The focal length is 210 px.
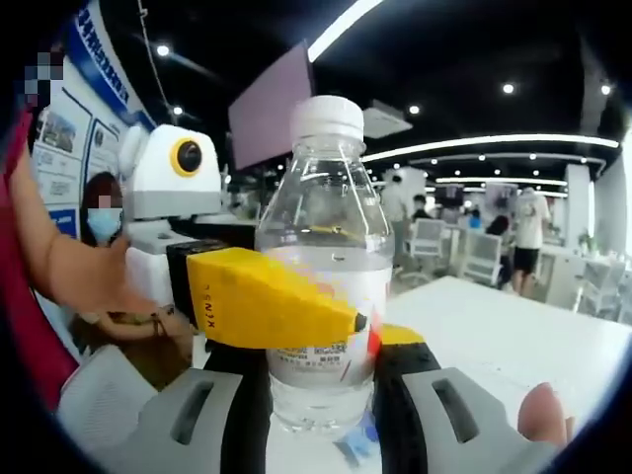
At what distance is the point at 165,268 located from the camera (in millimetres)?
64

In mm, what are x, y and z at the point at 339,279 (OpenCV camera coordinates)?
(5, 14, 61)

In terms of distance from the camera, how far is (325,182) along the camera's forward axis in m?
0.071

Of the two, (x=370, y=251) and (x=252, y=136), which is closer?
(x=370, y=251)

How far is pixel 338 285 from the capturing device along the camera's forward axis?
61mm

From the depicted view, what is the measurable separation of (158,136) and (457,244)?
159.60 inches

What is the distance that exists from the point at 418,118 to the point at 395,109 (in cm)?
66.5

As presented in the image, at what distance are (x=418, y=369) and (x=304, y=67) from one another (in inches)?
25.83

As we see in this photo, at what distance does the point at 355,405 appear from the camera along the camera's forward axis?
0.071 metres

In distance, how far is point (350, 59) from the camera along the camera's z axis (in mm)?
1869

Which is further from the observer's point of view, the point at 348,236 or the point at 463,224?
the point at 463,224

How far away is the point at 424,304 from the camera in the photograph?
0.686 metres

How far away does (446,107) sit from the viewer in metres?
2.431

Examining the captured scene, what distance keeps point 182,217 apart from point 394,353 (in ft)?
0.472

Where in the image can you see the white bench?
[513,336]

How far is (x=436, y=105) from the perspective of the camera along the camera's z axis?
245.9 centimetres

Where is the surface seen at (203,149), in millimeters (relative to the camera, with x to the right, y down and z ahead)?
(-82, -58, 122)

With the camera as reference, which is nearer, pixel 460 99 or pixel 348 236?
pixel 348 236
